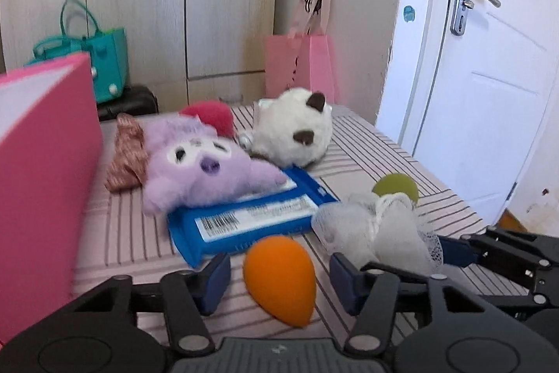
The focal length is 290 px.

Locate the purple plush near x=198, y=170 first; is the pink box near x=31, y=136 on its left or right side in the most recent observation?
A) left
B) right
A) left
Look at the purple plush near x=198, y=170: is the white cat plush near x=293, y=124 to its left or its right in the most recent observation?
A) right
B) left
A) right
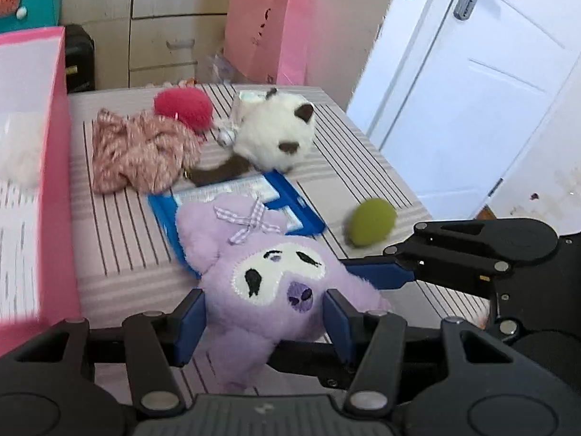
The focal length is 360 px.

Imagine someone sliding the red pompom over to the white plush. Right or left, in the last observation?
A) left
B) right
B) right
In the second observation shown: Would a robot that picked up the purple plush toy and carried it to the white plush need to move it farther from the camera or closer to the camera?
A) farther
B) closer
A) farther
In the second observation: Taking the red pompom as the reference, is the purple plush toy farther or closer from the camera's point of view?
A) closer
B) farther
A) closer
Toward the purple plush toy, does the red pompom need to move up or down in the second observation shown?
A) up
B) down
B) down
